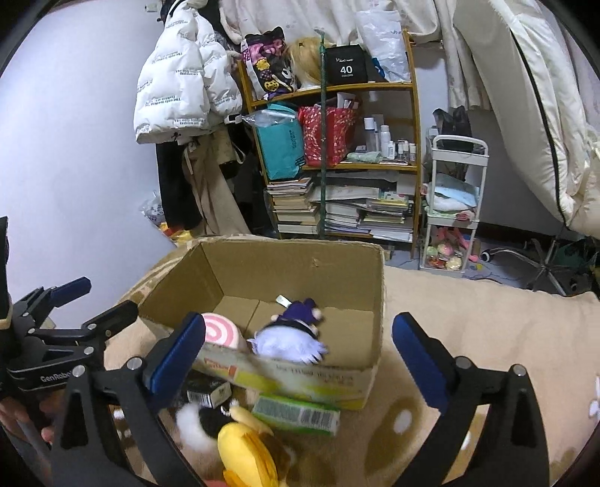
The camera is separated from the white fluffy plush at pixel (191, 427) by 15.8 centimetres.
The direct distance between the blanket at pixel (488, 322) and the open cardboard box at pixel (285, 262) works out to 30.1 centimetres.
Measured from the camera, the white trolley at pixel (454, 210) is 65.5 centimetres away.
